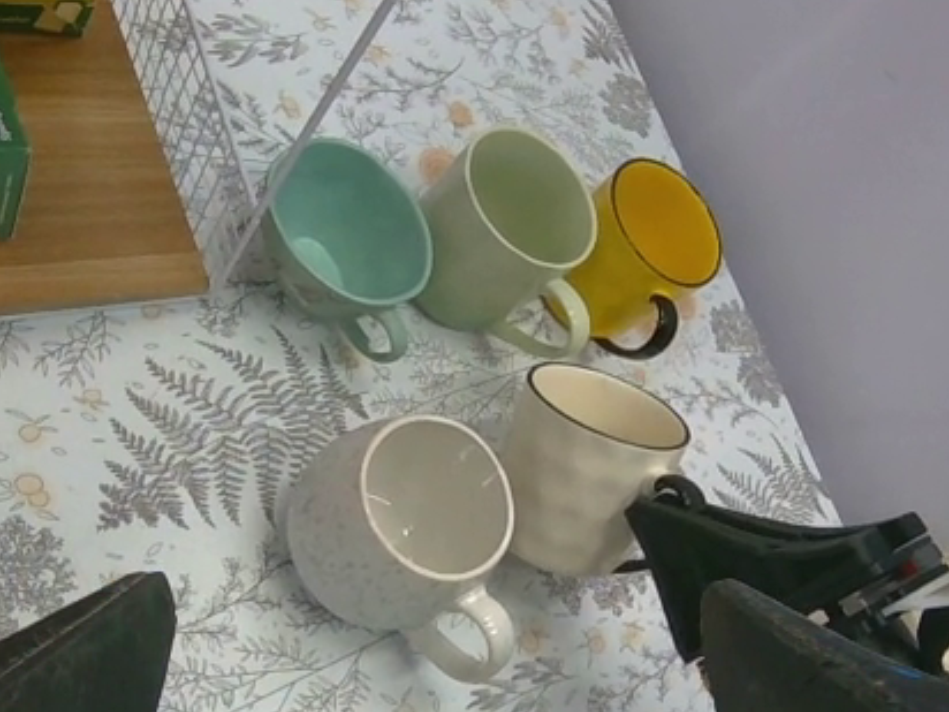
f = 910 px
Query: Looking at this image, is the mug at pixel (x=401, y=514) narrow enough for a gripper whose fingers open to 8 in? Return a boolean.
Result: True
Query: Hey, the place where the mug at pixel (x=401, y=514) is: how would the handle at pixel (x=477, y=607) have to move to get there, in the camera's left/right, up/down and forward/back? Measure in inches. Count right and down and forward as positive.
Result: (-1.4, -1.6, +1.9)
